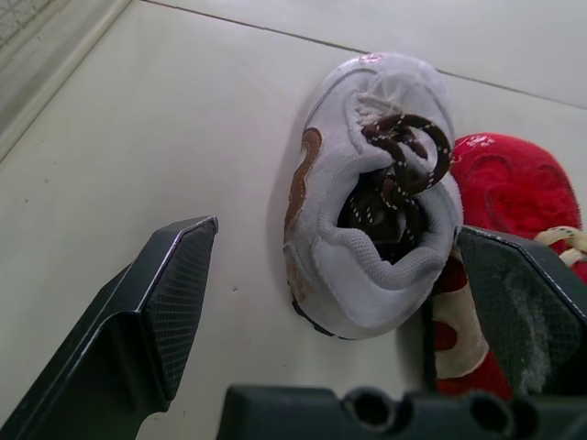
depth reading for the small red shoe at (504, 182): 6 inches
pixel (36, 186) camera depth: 6 inches
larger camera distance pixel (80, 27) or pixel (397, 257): Pixel (80, 27)
